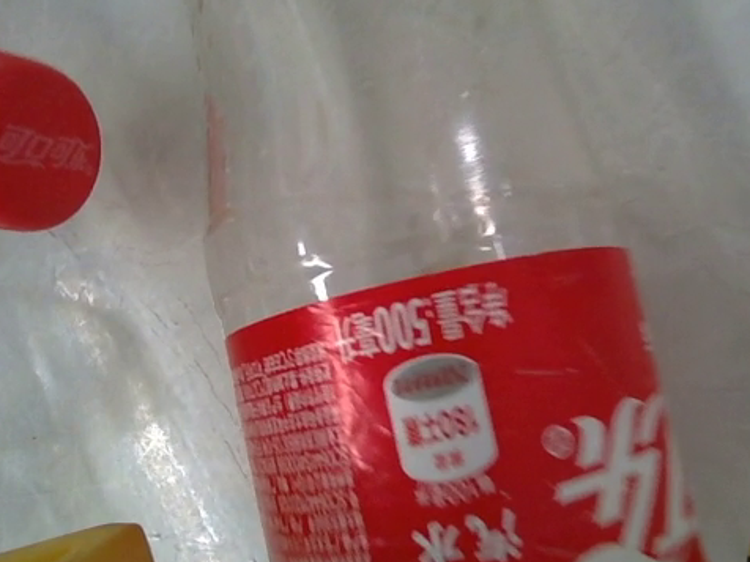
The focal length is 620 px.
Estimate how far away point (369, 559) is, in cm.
6.7
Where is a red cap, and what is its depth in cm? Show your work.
Location: (21, 128)
Edges: (21, 57), (21, 230)
Apparent size = 230 - 57 = 173 px
Actual size ≈ 2.9 cm
Depth = focal length * actual size / apparent size = 620 * 2.9 / 173 = 10.4 cm
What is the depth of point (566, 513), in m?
0.07
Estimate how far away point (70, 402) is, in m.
0.14
